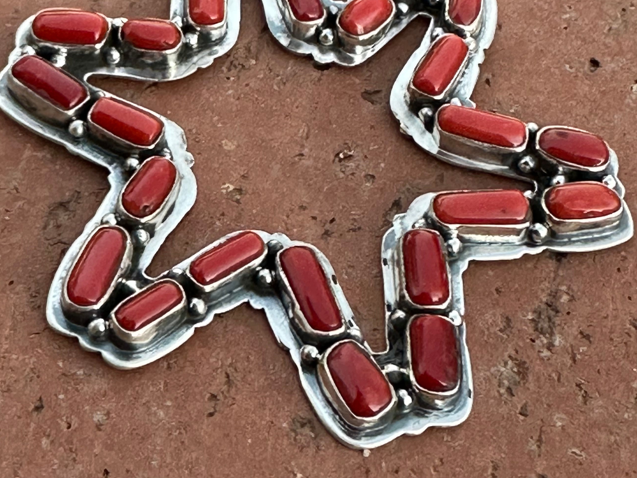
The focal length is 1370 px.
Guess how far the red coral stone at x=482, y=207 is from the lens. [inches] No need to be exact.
6

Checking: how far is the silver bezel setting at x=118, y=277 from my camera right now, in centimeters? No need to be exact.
15

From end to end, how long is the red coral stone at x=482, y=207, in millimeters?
11

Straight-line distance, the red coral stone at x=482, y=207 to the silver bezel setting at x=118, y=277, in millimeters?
42

